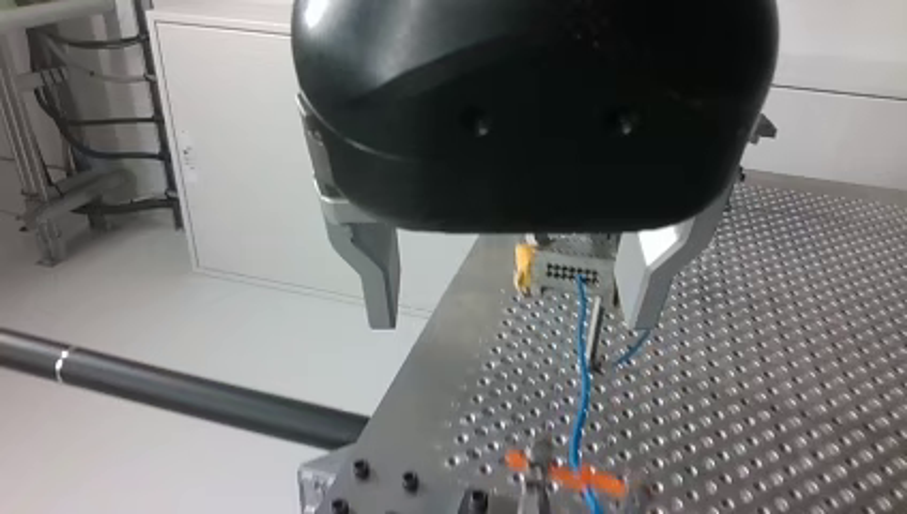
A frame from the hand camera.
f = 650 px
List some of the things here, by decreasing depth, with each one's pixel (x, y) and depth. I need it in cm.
- black hose: [135, 206], 202.9 cm
- black hose: [120, 43], 183.7 cm
- metal post: [31, 168], 177.6 cm
- white cabinet: [227, 73], 153.8 cm
- black pipe: [195, 397], 47.9 cm
- orange clamp: [589, 476], 39.3 cm

